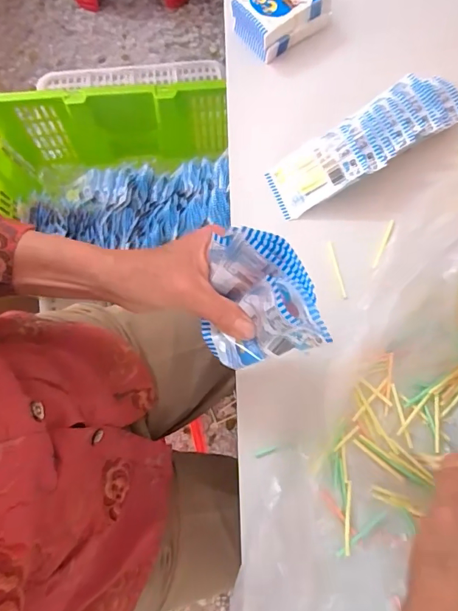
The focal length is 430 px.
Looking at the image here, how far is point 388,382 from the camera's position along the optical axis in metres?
0.431

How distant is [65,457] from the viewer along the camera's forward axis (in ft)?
1.169

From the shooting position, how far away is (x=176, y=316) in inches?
22.24

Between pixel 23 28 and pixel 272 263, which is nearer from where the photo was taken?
pixel 272 263

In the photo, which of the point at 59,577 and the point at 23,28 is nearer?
the point at 59,577

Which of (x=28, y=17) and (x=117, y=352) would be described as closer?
(x=117, y=352)

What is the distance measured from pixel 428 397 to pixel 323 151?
28.6 centimetres

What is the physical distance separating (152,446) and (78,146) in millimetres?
641

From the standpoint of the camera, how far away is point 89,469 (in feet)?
1.259

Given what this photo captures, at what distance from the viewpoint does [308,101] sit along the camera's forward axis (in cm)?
52.6

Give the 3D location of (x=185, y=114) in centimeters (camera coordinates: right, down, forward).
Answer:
(-7.9, -35.7, 81.2)

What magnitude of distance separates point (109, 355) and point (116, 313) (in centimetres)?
6.6

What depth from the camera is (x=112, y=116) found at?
2.663 ft

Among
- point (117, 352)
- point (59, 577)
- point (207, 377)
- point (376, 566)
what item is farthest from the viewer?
point (207, 377)

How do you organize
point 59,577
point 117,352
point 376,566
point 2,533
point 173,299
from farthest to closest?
point 117,352, point 376,566, point 59,577, point 173,299, point 2,533

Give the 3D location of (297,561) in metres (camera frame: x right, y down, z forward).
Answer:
(0.063, 0.230, 0.385)

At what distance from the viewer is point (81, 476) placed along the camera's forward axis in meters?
0.372

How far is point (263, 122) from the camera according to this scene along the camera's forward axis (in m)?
0.564

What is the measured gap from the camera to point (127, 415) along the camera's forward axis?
1.573 feet

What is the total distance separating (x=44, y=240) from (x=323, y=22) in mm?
460

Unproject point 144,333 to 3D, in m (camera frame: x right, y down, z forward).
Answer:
(-0.106, 0.036, 0.561)

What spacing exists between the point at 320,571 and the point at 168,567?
188mm

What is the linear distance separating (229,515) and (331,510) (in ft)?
0.544
